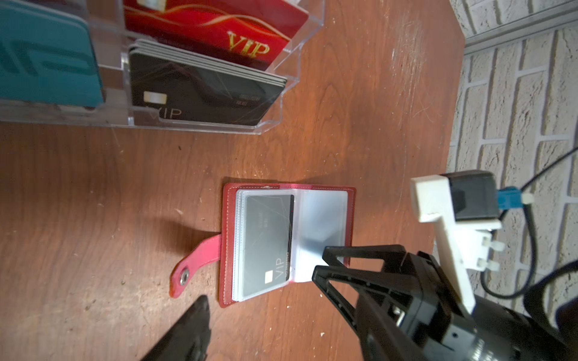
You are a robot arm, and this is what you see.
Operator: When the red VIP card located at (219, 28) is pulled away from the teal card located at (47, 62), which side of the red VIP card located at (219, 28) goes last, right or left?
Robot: left
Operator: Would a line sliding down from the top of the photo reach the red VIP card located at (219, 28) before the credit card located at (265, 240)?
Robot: yes
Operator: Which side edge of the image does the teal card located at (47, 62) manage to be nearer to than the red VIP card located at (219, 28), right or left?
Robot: left
